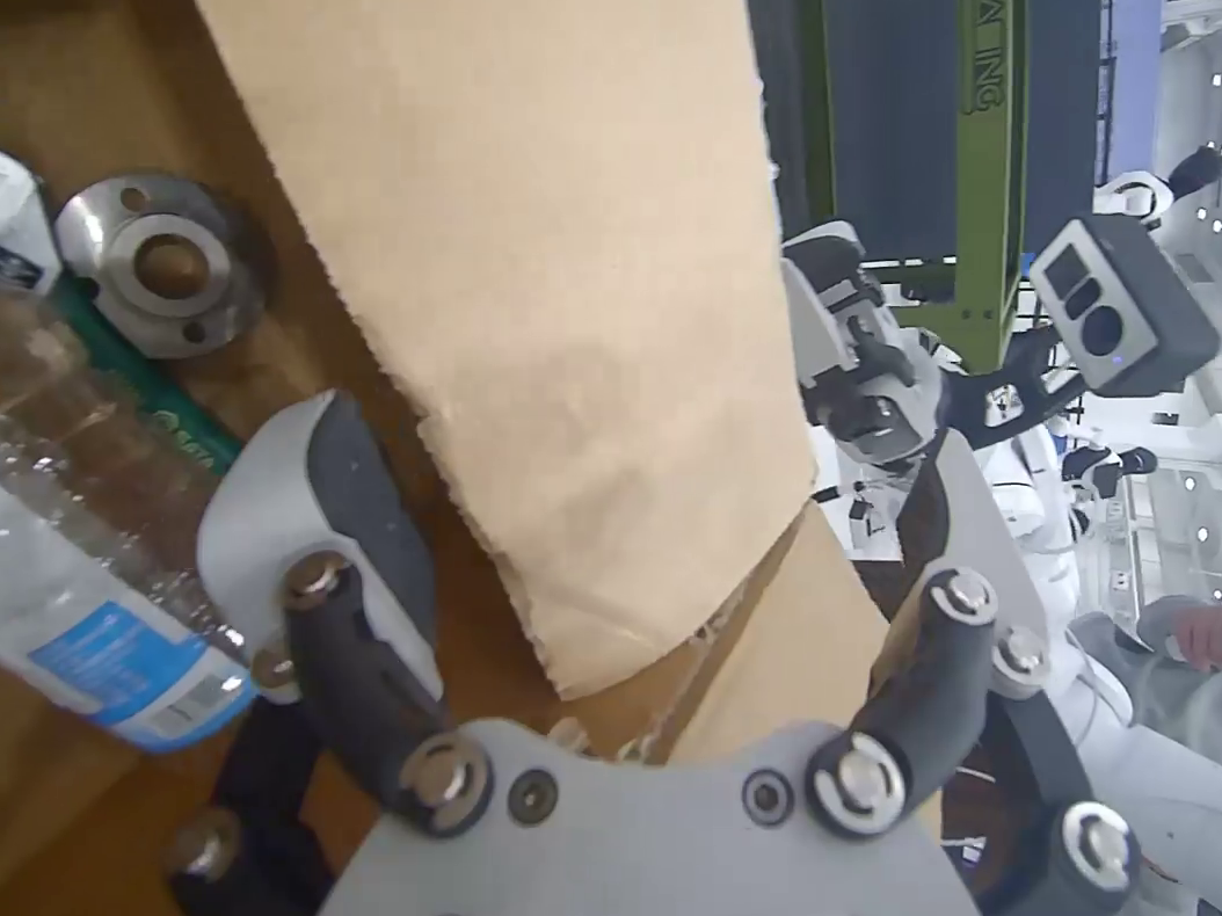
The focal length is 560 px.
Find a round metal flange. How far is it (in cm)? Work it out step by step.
Location: (107, 229)
Edge pixels: (107, 179), (223, 343)
Apparent size = sqrt((223 - 107)^2 + (343 - 179)^2) = 201 px
Actual size ≈ 5.9 cm
Depth = focal length * actual size / apparent size = 560 * 5.9 / 201 = 16.4 cm
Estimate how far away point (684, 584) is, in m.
0.167
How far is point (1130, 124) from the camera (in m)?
2.835
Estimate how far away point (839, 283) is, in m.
0.221
